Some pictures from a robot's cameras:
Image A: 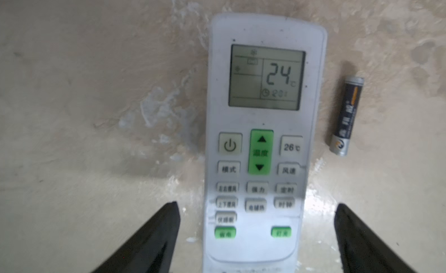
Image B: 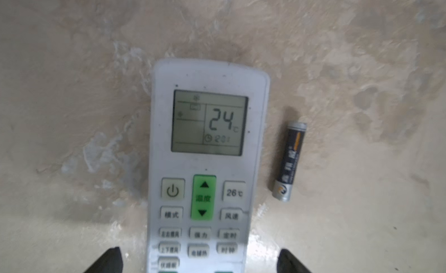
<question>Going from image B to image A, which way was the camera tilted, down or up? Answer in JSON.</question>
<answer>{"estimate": "down"}</answer>
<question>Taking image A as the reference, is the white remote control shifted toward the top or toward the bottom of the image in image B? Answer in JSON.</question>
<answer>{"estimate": "toward the bottom"}</answer>
